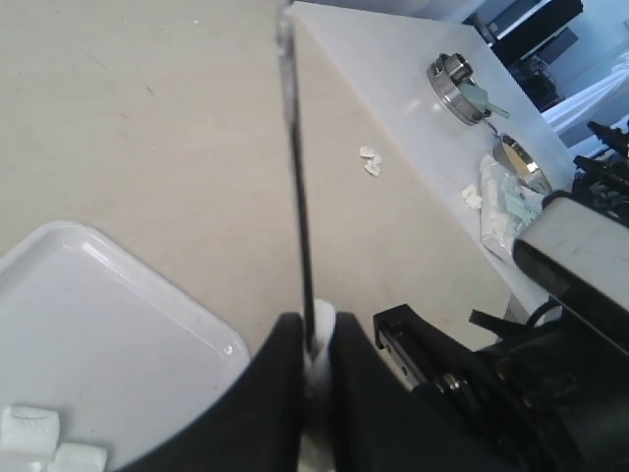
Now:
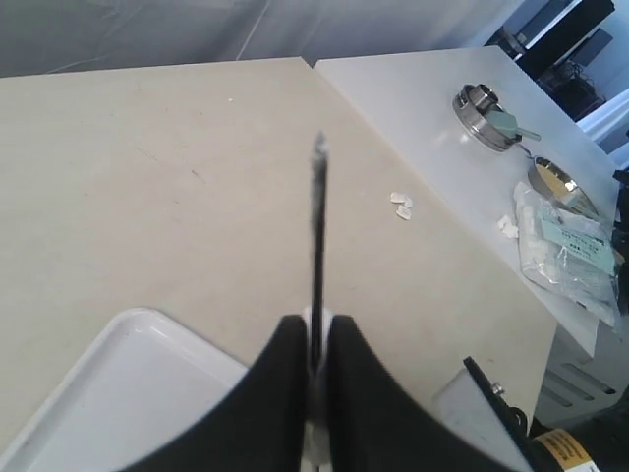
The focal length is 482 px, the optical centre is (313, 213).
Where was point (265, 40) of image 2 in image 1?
out of view
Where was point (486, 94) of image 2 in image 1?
[461, 64]
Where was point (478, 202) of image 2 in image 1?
[445, 169]
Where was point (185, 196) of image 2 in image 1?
[136, 111]
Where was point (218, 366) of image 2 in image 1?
[160, 295]
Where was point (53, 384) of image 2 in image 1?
out of view
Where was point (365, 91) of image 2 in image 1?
[341, 43]
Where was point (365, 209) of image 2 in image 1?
[332, 159]
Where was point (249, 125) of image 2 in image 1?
[215, 51]
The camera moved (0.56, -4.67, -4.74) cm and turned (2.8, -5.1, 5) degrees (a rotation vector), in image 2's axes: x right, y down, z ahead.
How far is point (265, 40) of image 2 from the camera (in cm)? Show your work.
Match in image 1: out of view, so can't triangulate
Estimated depth ≈ 100.9 cm
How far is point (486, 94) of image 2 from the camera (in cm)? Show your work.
Match in image 1: (461, 64)
Lens distortion: small
Without the rotation = (461, 64) rotated by (-2.8, 5.1, -5) degrees = (494, 71)
Parallax in y = 71 - 94 = -23 px
Pixels from centre = 71 - 213 = -142 px
Depth = (focal length × move down - pixels from centre × move ahead) / parallax = (482 × (-4.67) - (-142) × (-4.74)) / (-23) = (-2250.94 - 673.08) / (-23) = -2924.02 / (-23) = 127.1 cm
